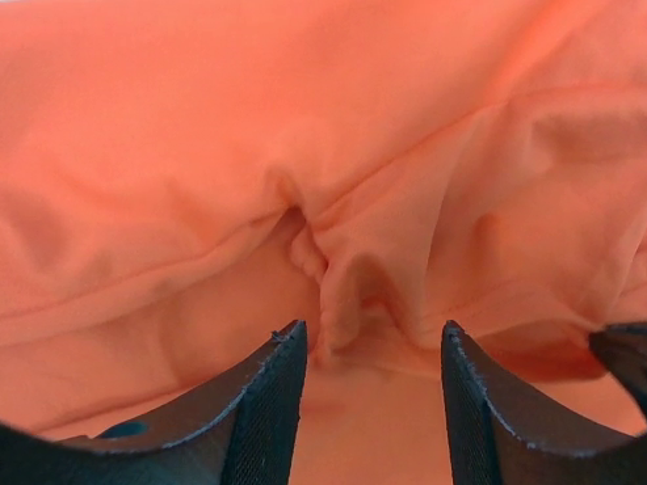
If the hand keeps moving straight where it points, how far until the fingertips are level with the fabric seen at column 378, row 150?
74 millimeters.
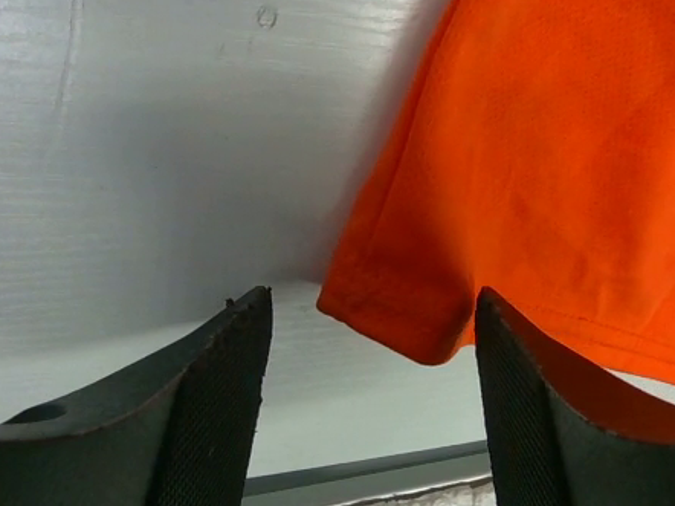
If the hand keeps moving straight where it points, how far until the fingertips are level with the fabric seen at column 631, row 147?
38 millimeters.
